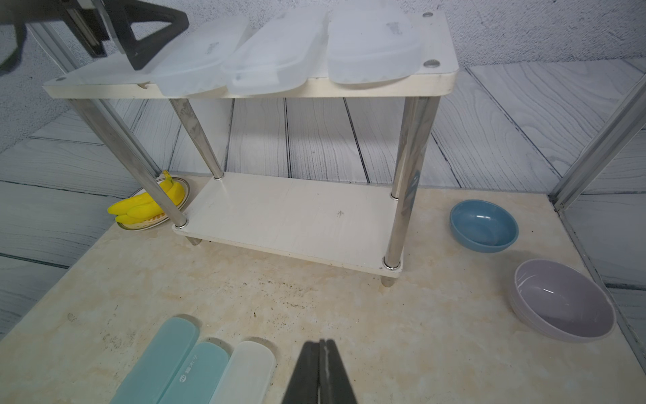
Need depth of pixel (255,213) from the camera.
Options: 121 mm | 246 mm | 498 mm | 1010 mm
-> 498 mm
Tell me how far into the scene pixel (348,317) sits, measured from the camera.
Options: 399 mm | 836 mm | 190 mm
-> 399 mm
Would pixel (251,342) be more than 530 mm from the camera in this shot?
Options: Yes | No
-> No
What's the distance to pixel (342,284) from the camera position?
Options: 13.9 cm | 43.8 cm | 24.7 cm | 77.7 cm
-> 43.8 cm
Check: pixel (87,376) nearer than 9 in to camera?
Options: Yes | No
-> No
